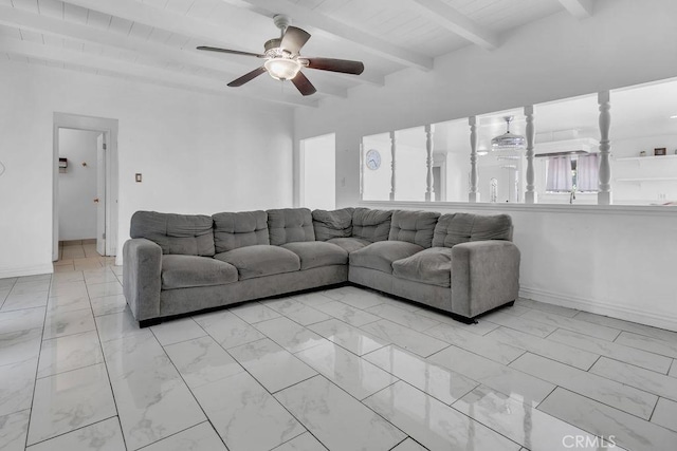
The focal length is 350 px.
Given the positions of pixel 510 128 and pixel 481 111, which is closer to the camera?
pixel 481 111

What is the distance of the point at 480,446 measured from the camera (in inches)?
55.3

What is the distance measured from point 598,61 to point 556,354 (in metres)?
2.44

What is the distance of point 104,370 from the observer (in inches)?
79.8

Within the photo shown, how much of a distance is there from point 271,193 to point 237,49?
2.99 m

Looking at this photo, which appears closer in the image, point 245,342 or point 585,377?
point 585,377

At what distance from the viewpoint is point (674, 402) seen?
1.72 m

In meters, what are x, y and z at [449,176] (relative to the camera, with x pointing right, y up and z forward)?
(3.05, 1.34, 9.73)

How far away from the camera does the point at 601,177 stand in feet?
10.1

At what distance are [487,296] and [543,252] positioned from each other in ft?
3.22

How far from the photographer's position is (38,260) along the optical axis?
451cm

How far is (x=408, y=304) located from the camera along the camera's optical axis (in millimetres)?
3287

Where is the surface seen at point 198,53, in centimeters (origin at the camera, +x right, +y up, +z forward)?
(-161, 198, 404)

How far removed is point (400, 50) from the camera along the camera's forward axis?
3887 millimetres

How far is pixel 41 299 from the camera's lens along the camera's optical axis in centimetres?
341

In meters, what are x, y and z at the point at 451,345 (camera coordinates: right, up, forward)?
(0.76, -0.81, 2.38)

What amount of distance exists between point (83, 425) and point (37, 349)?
3.79ft

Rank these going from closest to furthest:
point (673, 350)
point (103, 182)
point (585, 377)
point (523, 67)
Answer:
point (585, 377), point (673, 350), point (523, 67), point (103, 182)

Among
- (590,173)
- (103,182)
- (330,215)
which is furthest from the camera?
(590,173)

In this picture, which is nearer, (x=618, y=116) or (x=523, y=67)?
(x=523, y=67)

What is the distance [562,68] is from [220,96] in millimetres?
4771

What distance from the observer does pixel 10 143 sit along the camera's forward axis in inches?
169

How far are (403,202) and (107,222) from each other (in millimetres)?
4619
